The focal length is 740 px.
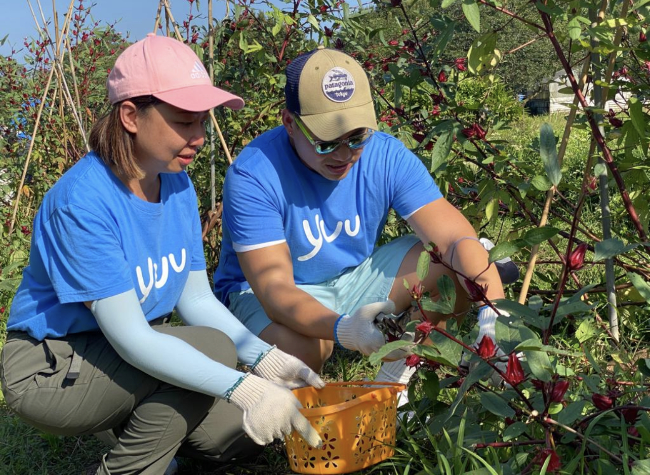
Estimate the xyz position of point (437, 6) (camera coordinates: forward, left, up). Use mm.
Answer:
(2213, -336, 689)

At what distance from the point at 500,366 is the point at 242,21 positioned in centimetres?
185

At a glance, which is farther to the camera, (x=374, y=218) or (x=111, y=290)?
(x=374, y=218)

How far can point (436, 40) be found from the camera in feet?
7.89

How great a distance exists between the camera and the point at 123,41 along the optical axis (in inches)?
183

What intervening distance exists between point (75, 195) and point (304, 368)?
2.40 feet

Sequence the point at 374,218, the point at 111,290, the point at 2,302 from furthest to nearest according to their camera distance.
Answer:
the point at 2,302 → the point at 374,218 → the point at 111,290

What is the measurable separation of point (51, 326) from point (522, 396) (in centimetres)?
112

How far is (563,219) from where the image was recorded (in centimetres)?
248

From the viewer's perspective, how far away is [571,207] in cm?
258

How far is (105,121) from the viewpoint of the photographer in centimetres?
184

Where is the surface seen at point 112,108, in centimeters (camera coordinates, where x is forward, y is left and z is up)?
(185, 53, 32)

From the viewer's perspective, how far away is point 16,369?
181 centimetres

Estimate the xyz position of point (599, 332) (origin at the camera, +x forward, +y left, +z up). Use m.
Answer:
(2.40, -0.89, -0.31)

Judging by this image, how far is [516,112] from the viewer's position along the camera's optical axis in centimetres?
828

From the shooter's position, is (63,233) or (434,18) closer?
(63,233)

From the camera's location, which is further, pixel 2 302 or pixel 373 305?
pixel 2 302

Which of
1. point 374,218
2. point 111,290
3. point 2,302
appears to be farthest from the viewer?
point 2,302

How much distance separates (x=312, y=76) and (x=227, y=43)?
1.13 m

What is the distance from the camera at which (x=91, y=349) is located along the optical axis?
72.9 inches

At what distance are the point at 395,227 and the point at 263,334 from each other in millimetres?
1107

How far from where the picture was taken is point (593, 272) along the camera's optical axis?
3.12m

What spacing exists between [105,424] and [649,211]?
1.70 meters
